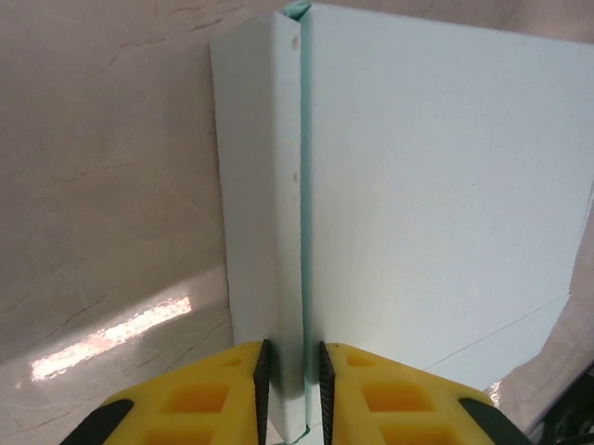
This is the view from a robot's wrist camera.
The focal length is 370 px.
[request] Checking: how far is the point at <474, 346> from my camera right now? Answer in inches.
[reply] About 5.4 in.
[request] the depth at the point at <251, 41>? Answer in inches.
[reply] About 2.9 in.
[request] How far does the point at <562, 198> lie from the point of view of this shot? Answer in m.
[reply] About 0.140 m.
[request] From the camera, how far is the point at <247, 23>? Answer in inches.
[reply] About 2.9 in.
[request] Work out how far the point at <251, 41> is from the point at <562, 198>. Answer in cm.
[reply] About 13.4 cm.
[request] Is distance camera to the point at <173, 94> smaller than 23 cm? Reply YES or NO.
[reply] YES.
